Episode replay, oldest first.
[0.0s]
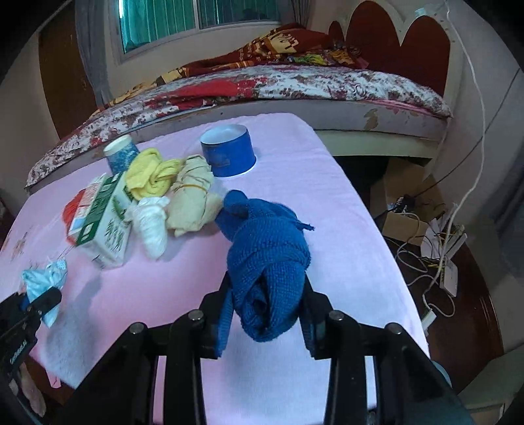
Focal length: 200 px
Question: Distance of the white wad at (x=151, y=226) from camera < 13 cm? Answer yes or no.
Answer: No.

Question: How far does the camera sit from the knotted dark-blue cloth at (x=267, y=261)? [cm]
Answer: 9.8 cm.

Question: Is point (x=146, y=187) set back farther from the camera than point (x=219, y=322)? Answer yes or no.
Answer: Yes.

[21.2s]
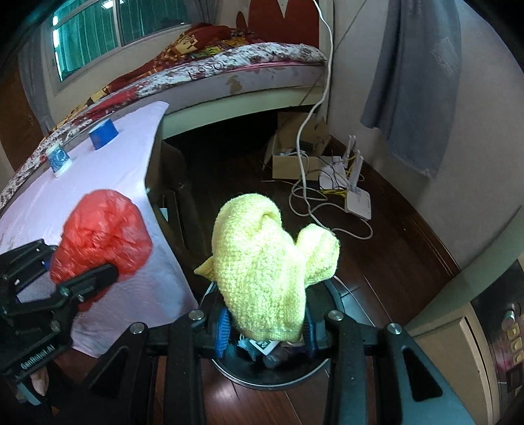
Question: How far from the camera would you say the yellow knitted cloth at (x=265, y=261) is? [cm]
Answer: 7.9 cm.

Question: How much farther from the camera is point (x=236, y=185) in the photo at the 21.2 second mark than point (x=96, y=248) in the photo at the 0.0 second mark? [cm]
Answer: 70.4 cm.

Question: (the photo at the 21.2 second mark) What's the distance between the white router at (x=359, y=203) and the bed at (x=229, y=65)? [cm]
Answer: 72.5 cm.

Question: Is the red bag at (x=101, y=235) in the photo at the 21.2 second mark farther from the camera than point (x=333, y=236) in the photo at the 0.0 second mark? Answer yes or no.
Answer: No.

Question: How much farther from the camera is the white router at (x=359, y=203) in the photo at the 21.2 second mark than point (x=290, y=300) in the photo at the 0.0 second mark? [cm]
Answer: 61.4 cm.

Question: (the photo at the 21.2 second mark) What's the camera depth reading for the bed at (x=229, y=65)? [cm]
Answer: 56.9 cm.

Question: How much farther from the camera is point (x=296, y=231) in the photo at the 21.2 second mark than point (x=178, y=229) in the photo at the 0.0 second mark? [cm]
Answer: 50.1 cm.

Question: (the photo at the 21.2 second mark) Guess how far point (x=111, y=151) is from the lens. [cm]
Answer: 30.0 cm.

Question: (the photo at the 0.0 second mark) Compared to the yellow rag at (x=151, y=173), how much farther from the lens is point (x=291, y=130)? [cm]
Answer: 13.0 cm.

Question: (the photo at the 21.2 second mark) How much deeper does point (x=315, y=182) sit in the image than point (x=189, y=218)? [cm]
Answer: 17.8 cm.

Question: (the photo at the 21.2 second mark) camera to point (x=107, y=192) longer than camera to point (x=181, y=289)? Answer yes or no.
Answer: No.

